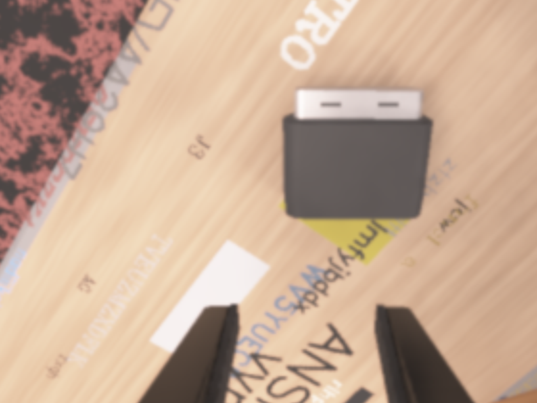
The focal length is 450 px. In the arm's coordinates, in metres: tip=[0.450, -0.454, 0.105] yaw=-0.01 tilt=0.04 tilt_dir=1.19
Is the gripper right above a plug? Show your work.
Plug: pixel (355, 152)
Spot straight below the gripper: (306, 261)
Offset right in the picture ≈ 0.013 m
Offset up in the picture ≈ 0.040 m
Picture right, in the arm's axes = (cos(yaw), sin(yaw)) = (cos(-0.01), sin(-0.01)) = (1.000, -0.010)
Picture up, in the arm's axes = (-sin(yaw), cos(yaw)) = (0.010, 1.000)
Move = offset right × picture right + offset up × picture up = 0.013 × (1.000, -0.010) + 0.040 × (0.010, 1.000) = (0.013, 0.040) m
New position = tip + move = (0.450, -0.454) + (0.013, 0.040) = (0.463, -0.414) m
Length of the move = √(0.013² + 0.040²) = 0.042 m
Lined up (within 0.02 m)? 0.042 ≥ 0.02, so no
